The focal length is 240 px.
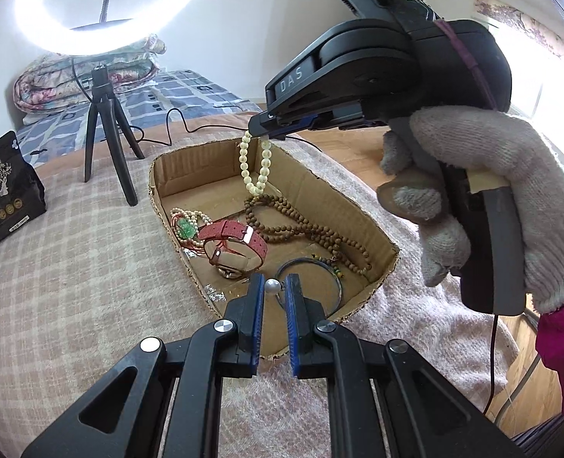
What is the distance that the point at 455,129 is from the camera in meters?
0.06

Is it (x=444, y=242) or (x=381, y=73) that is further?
(x=444, y=242)

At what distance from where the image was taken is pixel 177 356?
66mm

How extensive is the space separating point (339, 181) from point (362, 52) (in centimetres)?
33.7

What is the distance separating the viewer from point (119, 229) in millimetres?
244

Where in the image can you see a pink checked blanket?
(59, 266)

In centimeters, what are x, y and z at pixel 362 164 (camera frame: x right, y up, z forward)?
(43.5, 34.2, 120.0)

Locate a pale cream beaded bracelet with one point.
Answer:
[255, 165]

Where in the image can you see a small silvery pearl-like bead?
(271, 284)

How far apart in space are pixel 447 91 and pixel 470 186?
0.143 ft

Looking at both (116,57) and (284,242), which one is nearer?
(284,242)

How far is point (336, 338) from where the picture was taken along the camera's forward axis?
0.239ft

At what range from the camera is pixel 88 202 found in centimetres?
26.4

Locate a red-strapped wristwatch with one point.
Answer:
(234, 243)

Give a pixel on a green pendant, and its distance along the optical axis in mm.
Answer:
(184, 224), 250 mm

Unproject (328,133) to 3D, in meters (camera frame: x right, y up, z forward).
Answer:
(0.309, 0.622, 1.442)

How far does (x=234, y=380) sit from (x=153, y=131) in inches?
19.61

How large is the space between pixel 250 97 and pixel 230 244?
5.748ft

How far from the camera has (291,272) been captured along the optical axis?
0.791ft

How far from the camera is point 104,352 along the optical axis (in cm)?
14.5

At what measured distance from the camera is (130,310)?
0.18 metres

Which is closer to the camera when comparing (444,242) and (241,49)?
(444,242)

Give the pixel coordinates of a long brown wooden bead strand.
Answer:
(303, 226)
